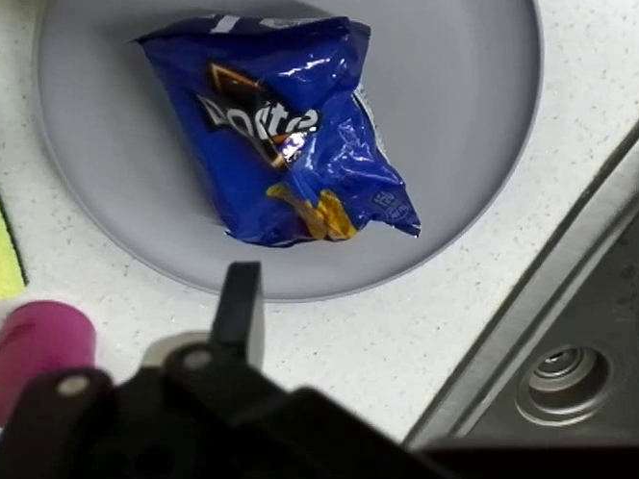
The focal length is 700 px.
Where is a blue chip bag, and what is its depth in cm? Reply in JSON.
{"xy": [260, 74], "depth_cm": 31.1}
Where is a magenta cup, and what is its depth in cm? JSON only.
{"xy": [46, 337], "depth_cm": 40.8}
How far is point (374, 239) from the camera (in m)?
0.429
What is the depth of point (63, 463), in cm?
9.0
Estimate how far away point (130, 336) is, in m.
0.459
